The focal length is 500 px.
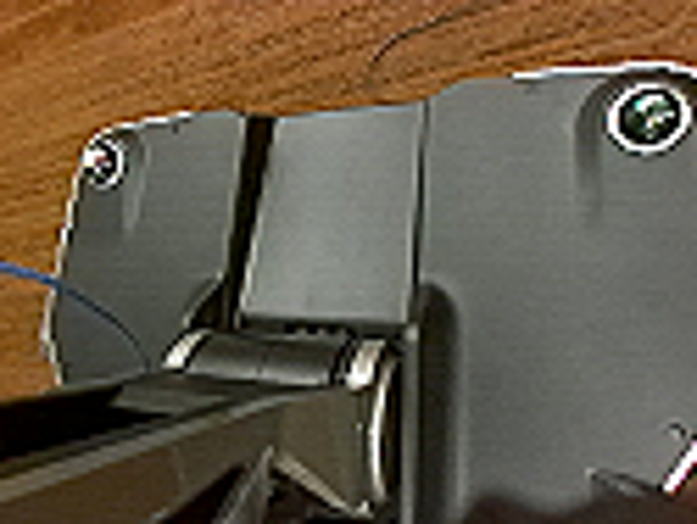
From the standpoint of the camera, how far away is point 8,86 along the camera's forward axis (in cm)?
100.3

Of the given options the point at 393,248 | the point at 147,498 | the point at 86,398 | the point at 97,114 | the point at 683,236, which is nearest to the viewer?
the point at 147,498

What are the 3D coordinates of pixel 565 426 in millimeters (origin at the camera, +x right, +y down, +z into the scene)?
(162, 123, 374)

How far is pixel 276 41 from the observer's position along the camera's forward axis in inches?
32.44

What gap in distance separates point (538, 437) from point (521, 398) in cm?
3.0

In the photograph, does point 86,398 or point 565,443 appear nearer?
point 86,398

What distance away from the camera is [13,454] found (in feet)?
0.72

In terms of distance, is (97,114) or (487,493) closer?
(487,493)

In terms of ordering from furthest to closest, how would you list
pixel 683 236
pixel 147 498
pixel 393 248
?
pixel 393 248, pixel 683 236, pixel 147 498

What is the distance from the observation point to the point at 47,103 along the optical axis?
0.95 meters

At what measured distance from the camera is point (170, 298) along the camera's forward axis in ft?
1.66

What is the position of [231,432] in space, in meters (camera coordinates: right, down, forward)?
(-0.049, 0.072, 0.213)

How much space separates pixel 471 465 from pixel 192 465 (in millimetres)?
263

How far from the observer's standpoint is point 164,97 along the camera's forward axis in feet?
2.82

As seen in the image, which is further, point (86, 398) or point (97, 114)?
point (97, 114)

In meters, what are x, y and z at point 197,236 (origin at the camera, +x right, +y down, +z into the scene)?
(-0.152, -0.026, 0.510)

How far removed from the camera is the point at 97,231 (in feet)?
1.84

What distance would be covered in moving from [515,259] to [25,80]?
1.02 metres

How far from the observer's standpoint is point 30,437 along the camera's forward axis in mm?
231

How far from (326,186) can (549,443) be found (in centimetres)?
30.6

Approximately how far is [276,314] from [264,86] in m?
0.48

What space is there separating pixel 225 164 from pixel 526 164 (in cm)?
29.3

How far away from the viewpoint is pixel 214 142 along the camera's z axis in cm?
53.1
